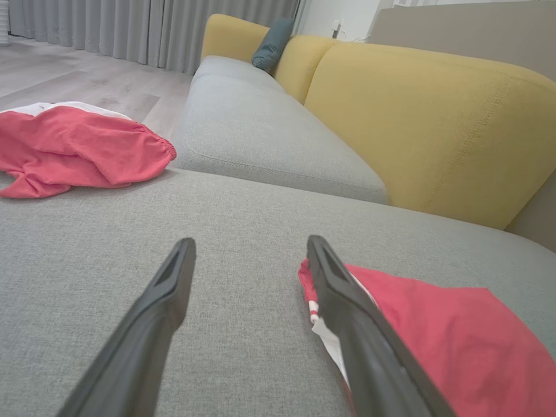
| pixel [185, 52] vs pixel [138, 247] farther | pixel [185, 52] |
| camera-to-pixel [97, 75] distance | 87 in |
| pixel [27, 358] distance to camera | 6 in |
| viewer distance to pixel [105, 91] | 75 in |
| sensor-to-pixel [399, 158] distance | 32 in |
